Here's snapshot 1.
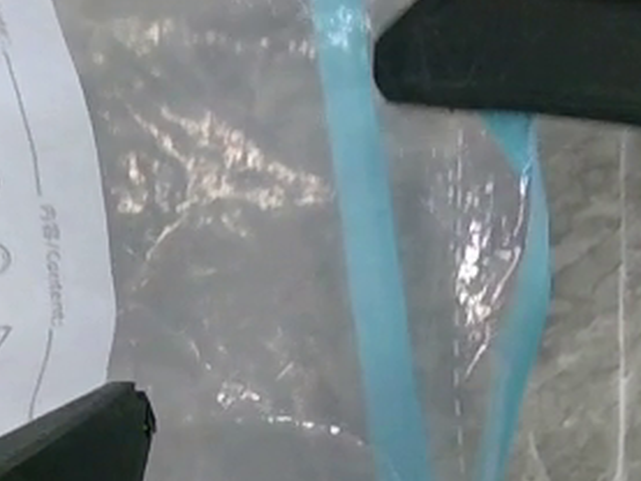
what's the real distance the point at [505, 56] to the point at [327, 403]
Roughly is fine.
about 16 cm
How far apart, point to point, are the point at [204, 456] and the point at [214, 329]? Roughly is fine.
about 4 cm
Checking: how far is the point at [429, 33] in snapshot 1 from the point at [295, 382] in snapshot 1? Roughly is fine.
about 16 cm
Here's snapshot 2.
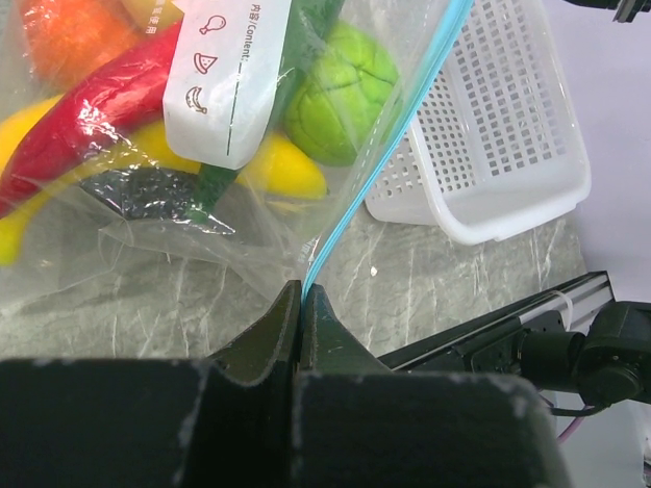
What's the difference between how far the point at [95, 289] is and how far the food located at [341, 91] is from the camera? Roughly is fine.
about 5 cm
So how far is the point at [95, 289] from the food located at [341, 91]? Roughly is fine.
about 18 cm
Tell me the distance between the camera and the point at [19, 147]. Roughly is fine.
about 15 cm
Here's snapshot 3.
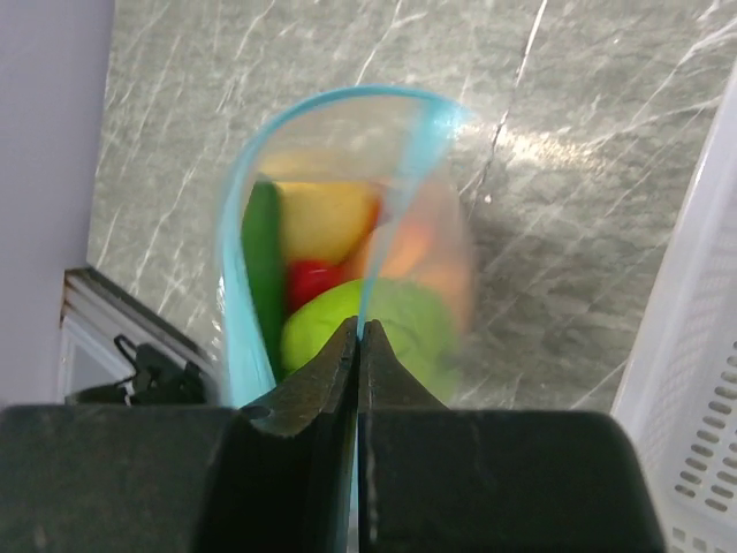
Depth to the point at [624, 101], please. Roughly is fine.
about 27 cm
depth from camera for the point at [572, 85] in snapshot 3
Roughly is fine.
about 29 cm
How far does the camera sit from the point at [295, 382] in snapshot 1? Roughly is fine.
about 30 cm
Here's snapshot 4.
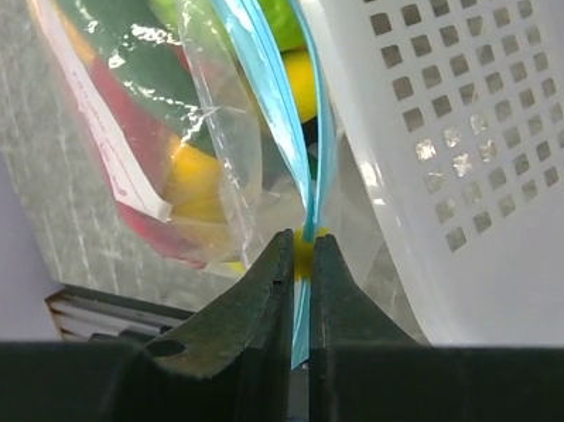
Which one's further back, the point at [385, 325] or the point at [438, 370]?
the point at [385, 325]
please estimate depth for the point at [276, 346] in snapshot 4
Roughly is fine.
about 9 cm
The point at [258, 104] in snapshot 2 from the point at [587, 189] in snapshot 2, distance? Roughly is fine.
about 38 cm
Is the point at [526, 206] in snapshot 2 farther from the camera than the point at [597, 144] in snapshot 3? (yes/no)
yes
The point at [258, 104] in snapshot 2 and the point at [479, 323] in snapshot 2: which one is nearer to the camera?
the point at [258, 104] in snapshot 2
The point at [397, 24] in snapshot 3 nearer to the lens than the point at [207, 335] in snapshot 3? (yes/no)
yes
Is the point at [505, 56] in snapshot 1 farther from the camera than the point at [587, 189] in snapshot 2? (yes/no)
no
